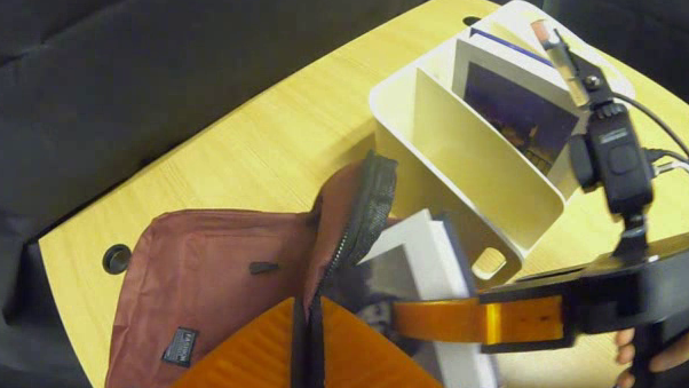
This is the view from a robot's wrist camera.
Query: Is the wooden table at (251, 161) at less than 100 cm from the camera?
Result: yes
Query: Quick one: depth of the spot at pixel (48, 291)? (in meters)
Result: I'd estimate 0.433 m.
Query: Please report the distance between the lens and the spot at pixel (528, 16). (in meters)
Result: It's roughly 0.411 m from the lens.
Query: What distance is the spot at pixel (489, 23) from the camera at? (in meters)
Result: About 0.401 m.
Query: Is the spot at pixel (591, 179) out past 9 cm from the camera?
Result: yes
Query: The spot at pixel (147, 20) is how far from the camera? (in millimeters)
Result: It's 304 mm away.
